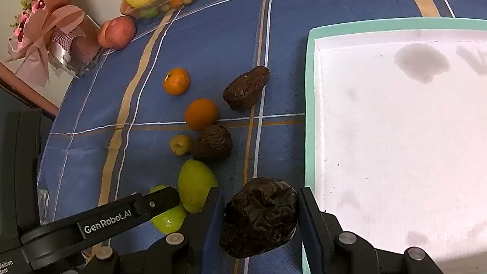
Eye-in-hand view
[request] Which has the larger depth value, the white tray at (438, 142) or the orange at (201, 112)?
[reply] Probably the orange.
